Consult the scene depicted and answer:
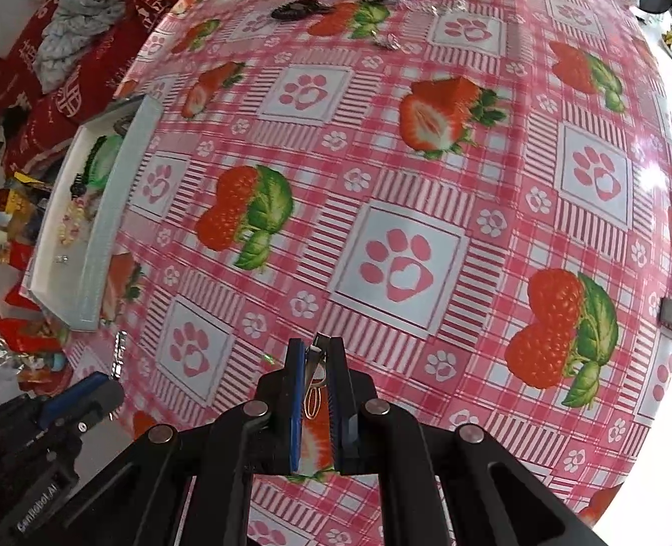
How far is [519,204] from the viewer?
17.6 cm

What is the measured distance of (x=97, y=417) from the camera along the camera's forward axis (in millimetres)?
121

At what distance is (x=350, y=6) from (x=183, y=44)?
0.27 m

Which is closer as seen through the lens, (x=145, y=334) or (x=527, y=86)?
(x=527, y=86)

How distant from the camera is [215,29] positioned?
31.9cm

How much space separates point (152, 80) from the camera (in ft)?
1.11

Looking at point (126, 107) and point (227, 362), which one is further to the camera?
point (126, 107)

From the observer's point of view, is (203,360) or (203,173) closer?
(203,360)

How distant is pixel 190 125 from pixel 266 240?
17.9cm

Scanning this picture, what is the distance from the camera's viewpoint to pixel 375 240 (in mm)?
201

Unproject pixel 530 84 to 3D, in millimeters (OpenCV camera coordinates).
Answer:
(167, -155, 184)

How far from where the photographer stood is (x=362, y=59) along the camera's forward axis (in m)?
0.23

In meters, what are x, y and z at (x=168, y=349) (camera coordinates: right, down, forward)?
(-0.146, 0.068, 0.236)

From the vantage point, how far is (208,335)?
8.85 inches

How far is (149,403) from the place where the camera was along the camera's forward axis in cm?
23.3

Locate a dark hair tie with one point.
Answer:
(296,9)

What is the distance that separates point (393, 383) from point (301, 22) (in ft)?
1.23

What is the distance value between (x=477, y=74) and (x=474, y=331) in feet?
0.67
